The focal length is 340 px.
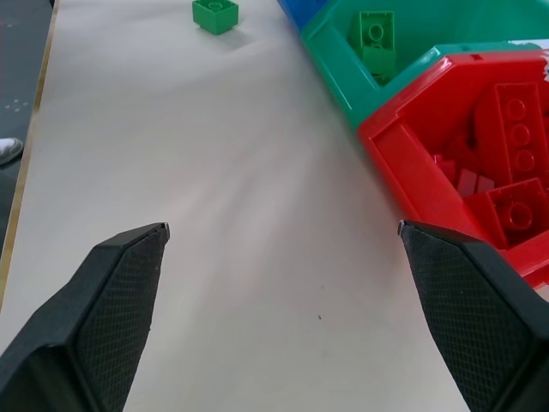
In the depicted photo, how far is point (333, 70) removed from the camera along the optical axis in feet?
0.843

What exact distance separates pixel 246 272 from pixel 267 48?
0.238m

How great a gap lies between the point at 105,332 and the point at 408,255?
0.269 ft

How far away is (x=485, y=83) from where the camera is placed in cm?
20.4

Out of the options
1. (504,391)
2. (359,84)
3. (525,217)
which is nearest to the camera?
(504,391)

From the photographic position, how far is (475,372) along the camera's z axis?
6.7 centimetres

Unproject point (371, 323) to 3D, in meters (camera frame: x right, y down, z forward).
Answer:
(0.052, 0.061, 0.174)

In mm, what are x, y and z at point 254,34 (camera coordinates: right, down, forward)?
(-16, -172, 344)

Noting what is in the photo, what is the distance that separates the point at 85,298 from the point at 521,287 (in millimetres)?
80

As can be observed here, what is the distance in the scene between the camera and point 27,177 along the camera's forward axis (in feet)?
0.664

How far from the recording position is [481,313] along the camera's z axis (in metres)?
0.066

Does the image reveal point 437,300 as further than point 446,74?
No

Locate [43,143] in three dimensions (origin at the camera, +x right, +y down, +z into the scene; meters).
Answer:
(-0.148, -0.039, 0.220)

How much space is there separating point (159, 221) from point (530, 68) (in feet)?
0.799

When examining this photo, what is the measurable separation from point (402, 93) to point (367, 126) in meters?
0.027

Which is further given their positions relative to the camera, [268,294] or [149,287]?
[268,294]

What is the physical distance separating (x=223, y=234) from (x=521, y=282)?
0.509 ft

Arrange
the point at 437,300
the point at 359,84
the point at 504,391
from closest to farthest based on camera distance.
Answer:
1. the point at 504,391
2. the point at 437,300
3. the point at 359,84

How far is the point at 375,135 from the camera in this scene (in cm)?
21.0

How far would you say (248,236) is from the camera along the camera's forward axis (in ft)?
0.660

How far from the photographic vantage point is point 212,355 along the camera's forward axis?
0.157m

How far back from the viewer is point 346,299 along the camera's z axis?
182 millimetres

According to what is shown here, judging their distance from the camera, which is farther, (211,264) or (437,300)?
(211,264)
